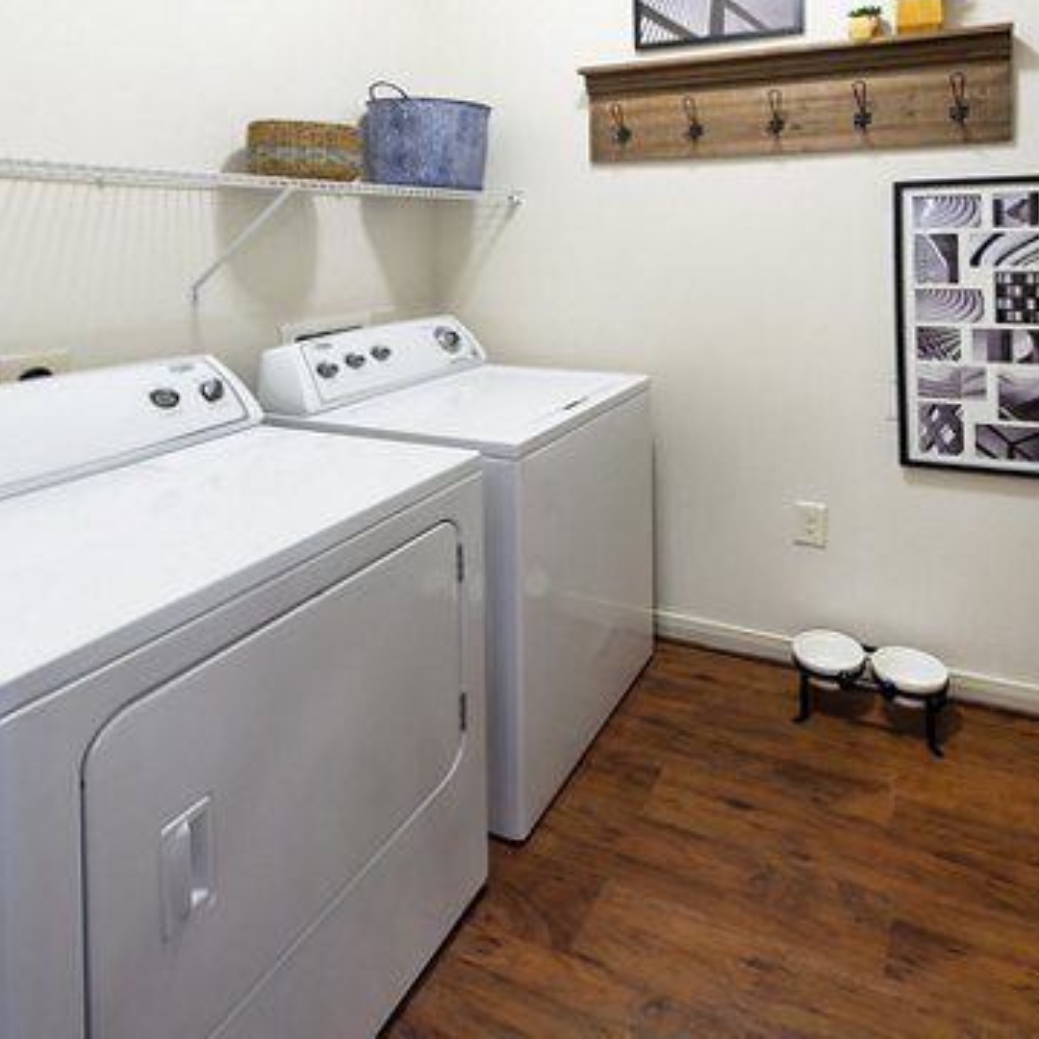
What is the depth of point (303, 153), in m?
1.857
